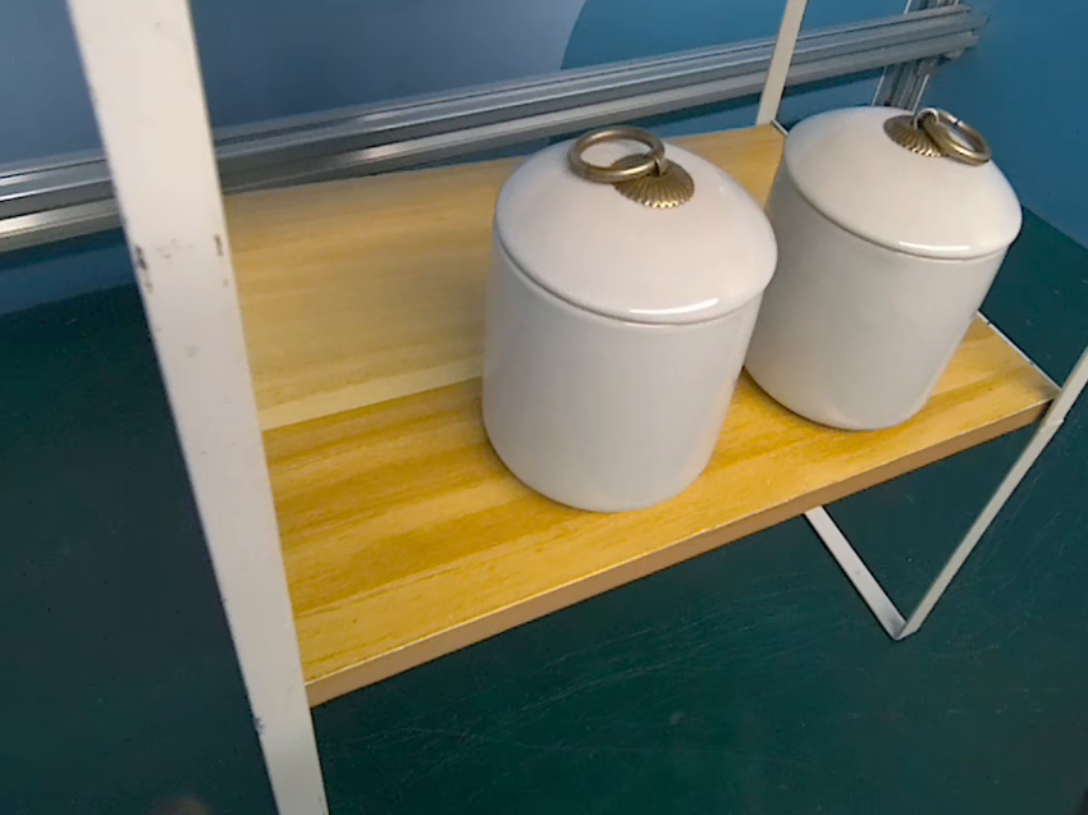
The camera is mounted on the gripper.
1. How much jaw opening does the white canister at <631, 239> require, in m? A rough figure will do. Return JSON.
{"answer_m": 0.07}
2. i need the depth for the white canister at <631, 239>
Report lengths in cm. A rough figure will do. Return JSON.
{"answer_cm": 20}
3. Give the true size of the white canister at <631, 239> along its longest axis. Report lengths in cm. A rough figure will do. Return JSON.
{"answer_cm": 9}
